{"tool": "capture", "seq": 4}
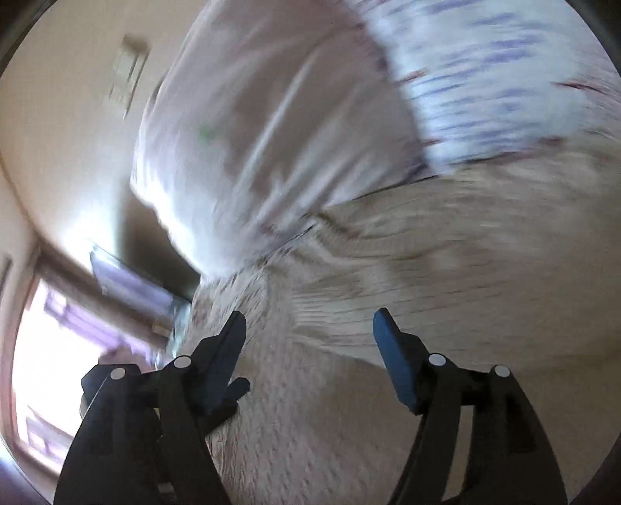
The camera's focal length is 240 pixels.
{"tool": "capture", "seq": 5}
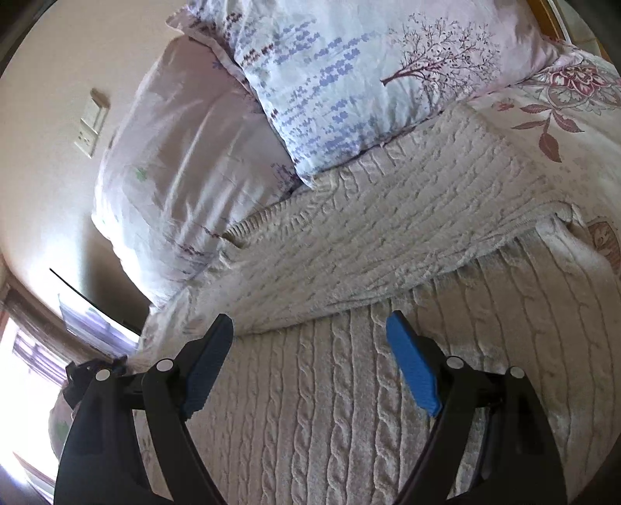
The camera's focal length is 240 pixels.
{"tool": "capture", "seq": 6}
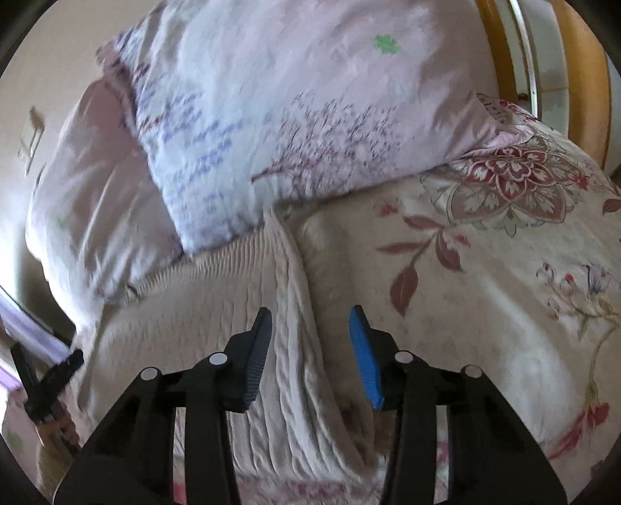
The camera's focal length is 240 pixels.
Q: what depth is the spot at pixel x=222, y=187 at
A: 22.3cm.
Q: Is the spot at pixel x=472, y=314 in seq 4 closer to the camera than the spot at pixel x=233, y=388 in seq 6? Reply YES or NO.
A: NO.
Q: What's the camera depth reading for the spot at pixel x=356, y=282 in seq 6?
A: 17.7cm.
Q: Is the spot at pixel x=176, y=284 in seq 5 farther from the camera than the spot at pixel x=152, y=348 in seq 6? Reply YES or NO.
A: YES.
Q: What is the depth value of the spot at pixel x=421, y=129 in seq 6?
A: 16.9cm.
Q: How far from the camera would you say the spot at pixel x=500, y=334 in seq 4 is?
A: 10.9cm.
